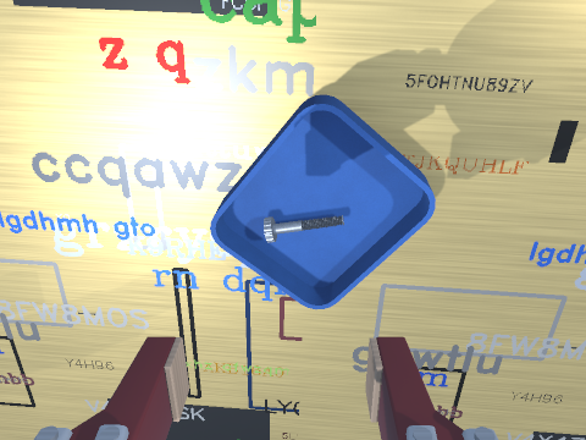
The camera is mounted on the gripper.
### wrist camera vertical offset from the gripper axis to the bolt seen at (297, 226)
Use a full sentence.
In the tool frame, the up-or-down offset from the tool line to the bolt seen at (297, 226) is 0.1 centimeters up.

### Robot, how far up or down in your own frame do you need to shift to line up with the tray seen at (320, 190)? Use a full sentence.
The up/down offset of the tray seen at (320, 190) from the tool axis, in the end effector's frame, is 1.9 centimeters up.

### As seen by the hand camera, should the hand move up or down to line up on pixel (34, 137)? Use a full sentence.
Aiming the end effector at pixel (34, 137) requires, in the camera image, a move up.

